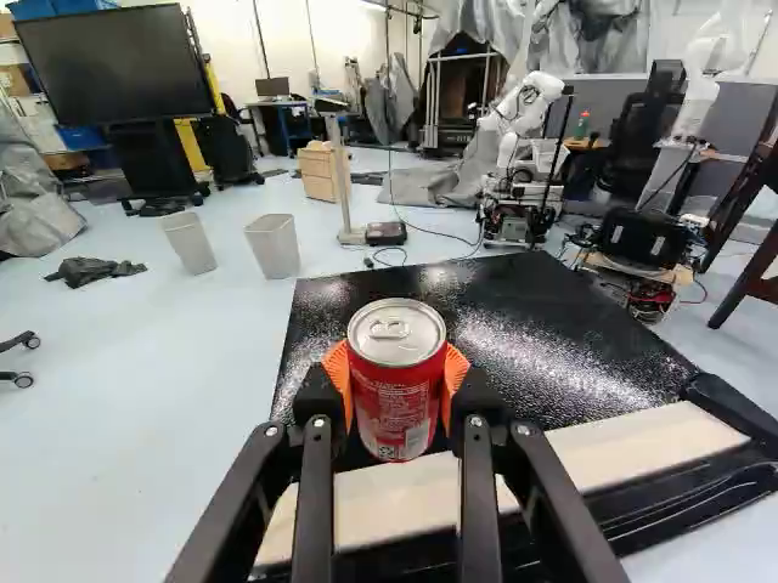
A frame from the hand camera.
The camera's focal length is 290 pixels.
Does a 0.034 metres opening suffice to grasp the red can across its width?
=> No
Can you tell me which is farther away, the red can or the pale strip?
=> The pale strip
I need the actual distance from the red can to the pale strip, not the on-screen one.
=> 0.223 metres
